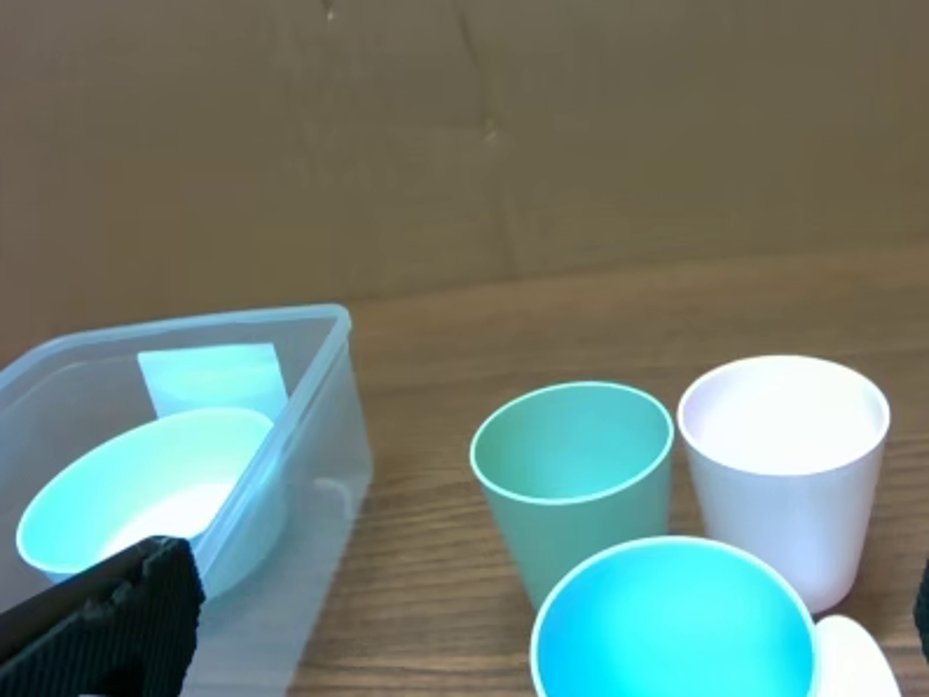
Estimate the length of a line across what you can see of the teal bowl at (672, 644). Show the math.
Actual size ≈ 7.6 cm
Edge pixels: (534, 631), (813, 631)
Apparent size = 813 − 534 = 279 px
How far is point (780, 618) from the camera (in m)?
0.215
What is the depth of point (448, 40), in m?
0.558
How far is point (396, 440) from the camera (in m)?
0.458
